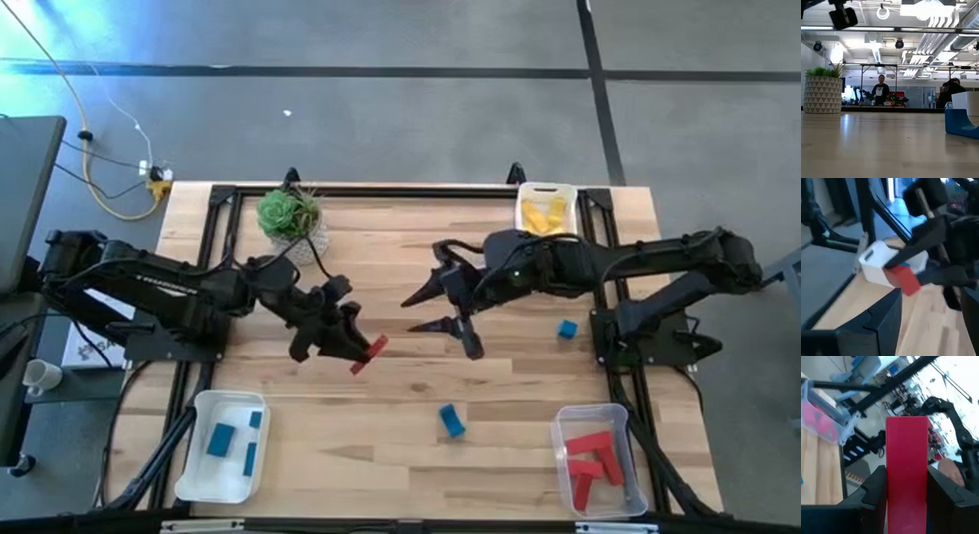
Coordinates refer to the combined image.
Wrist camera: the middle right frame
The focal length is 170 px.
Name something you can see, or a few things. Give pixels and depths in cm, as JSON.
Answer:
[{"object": "red block", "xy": [905, 279], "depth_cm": 18.1}]

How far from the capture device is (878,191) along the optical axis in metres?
0.55

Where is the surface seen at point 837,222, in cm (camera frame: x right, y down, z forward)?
(-84.3, -73.1, 297.2)

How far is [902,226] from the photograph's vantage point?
577mm

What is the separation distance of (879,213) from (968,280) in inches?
16.95

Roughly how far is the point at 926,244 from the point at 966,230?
5.1 cm

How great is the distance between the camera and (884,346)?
6.9 centimetres

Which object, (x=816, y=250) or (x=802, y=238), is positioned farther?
(x=802, y=238)

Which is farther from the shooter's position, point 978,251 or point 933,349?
point 933,349

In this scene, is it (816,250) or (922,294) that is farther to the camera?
(816,250)

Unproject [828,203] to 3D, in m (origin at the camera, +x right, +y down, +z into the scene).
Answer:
(-1.021, -1.067, 3.051)

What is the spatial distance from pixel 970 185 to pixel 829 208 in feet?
10.69

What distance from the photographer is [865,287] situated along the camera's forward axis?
568 millimetres

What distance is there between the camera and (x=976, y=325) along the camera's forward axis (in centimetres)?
7.8

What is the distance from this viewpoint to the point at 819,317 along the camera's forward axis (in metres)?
0.49

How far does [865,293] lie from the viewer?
55.0 centimetres

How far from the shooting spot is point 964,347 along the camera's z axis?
390 mm

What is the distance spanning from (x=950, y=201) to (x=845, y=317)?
403mm
